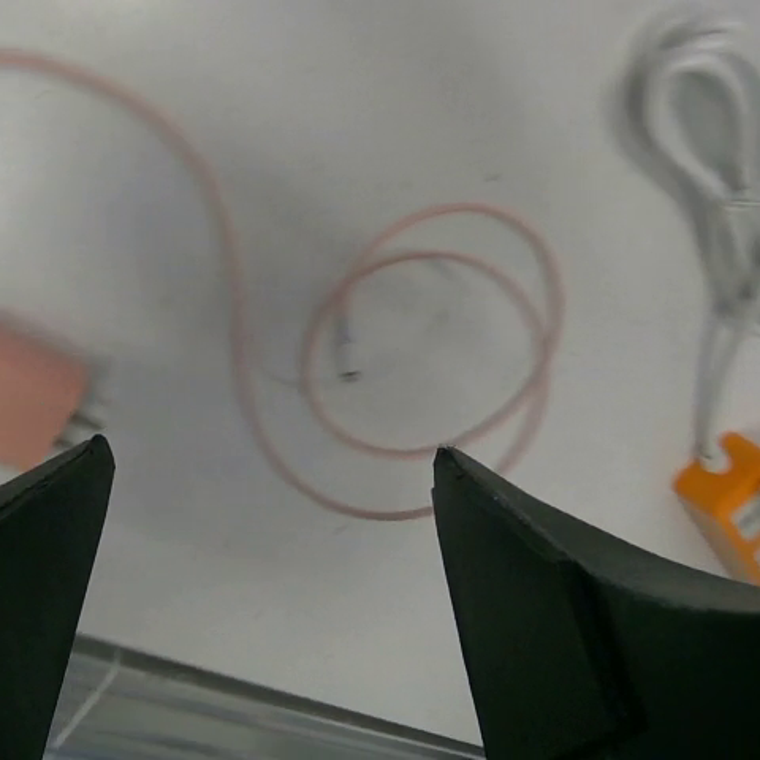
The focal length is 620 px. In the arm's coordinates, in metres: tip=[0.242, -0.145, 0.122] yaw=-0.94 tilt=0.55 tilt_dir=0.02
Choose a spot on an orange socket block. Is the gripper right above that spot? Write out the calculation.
Orange socket block: pixel (725, 502)
Where the gripper would land: (189, 316)
Offset right in the image ≈ 0.287 m
Offset up in the image ≈ -0.126 m
Image right, in the arm's axes = (cos(yaw), sin(yaw)) = (cos(-0.94), sin(-0.94)) = (0.590, -0.808)
Image up, in the arm's axes = (-sin(yaw), cos(yaw)) = (0.808, 0.590)
Move = offset right × image right + offset up × image up = 0.287 × (0.590, -0.808) + (-0.126) × (0.808, 0.590) = (0.068, -0.306) m
Target = tip + move = (0.242, -0.145) + (0.068, -0.306) = (0.310, -0.451) m
Distance to move = √(0.068² + (-0.306)²) = 0.313 m
Lined up (within 0.02 m)? 0.313 ≥ 0.02, so no
